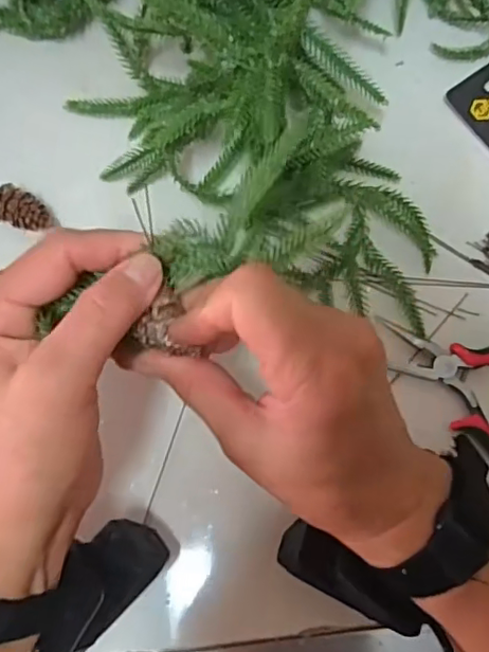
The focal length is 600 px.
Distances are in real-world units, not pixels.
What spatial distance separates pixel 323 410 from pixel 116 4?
1.070ft

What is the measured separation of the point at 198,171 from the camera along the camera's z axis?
0.365 metres

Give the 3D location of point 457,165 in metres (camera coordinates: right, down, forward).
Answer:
(0.131, -0.098, 0.368)

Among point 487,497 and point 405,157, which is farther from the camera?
point 405,157

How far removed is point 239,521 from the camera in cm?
31.6

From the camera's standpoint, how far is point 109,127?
37.5 cm

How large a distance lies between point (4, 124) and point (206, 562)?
0.943ft

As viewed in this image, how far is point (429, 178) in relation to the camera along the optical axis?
36.7 cm

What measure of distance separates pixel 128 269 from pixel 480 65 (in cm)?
28.9

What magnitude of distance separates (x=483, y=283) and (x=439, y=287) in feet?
0.083

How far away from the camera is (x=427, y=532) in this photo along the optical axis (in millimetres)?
232

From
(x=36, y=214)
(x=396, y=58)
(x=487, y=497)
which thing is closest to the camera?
(x=487, y=497)

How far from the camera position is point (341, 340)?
0.210 m

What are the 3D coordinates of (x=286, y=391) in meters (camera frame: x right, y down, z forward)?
(0.014, 0.022, 0.203)

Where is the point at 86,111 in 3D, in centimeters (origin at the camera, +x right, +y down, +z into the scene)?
(-9.8, -13.3, 37.6)

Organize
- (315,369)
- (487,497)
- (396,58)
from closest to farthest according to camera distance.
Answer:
(315,369) → (487,497) → (396,58)

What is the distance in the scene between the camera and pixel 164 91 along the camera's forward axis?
36.9cm

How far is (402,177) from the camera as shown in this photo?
369 mm

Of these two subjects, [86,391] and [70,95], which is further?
[70,95]

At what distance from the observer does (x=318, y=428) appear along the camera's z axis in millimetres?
206

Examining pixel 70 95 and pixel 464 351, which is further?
pixel 70 95

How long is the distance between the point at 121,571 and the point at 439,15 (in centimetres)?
37.9

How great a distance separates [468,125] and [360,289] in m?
0.133
